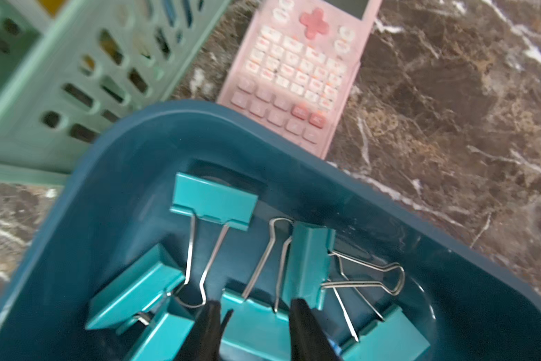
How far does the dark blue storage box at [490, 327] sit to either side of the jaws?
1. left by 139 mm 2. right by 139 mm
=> 2
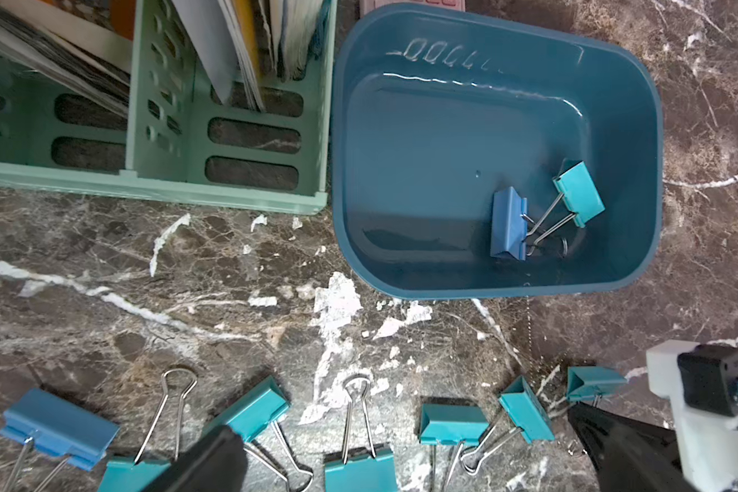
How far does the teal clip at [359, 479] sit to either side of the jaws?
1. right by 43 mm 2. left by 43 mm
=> 2
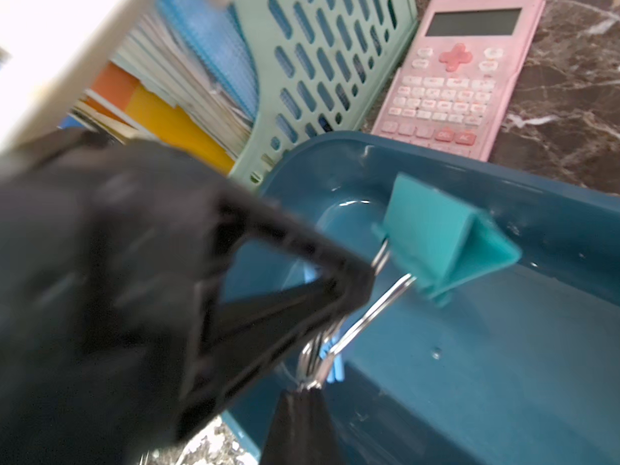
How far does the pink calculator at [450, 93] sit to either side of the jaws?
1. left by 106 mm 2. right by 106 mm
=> 2
